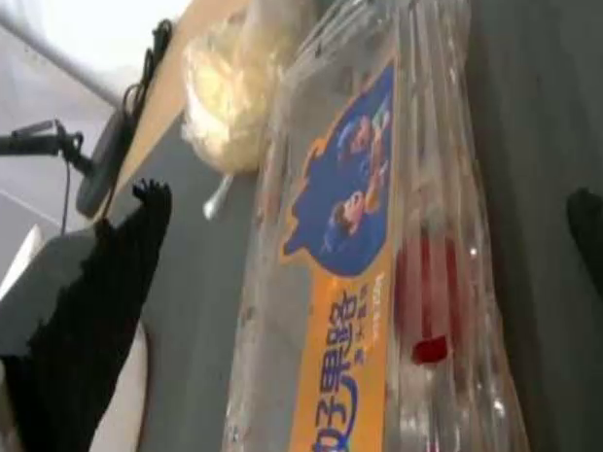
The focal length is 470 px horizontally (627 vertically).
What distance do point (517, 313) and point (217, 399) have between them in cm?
17.3

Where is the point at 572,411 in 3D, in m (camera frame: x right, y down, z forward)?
(0.072, 0.037, 0.123)

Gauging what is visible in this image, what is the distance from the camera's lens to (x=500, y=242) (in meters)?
0.155

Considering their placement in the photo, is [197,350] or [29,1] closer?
[197,350]

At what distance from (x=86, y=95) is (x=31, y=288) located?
92.6 centimetres

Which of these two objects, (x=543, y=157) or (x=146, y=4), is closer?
(x=543, y=157)

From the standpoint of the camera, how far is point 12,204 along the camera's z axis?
1162 mm

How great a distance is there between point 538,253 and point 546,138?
3.1 cm

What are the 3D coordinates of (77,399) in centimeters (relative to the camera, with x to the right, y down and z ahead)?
(-3.9, 2.3, 8.6)

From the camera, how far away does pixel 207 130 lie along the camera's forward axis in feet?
0.935

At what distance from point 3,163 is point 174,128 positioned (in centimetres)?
77.4

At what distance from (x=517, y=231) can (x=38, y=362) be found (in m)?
0.136

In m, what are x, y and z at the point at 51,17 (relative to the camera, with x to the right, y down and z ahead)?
(-0.445, -0.279, 0.857)

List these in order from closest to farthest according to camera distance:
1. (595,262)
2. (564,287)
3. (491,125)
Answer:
(595,262) → (564,287) → (491,125)

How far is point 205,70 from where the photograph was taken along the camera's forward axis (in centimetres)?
27.8

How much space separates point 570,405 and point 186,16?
29.67 inches

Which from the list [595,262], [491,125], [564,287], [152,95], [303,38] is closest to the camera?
[595,262]

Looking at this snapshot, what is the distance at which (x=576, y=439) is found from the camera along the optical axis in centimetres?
12.0

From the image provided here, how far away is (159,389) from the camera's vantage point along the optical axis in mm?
326

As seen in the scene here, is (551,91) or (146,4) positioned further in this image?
(146,4)

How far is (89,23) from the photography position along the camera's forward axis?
0.850 meters

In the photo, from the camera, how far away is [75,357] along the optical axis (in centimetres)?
8.6

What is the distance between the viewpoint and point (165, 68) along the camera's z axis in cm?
73.4
